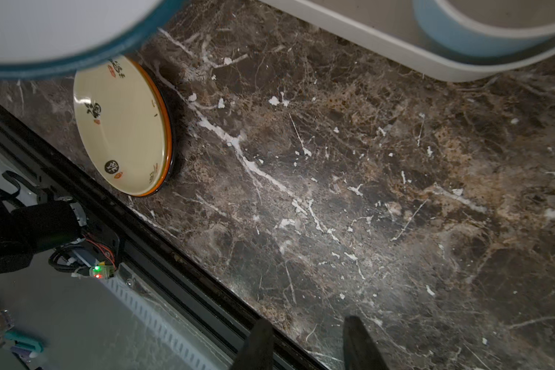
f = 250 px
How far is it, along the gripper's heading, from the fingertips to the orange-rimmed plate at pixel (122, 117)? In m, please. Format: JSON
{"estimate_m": 0.25}
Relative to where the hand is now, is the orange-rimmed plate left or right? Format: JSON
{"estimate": "left"}
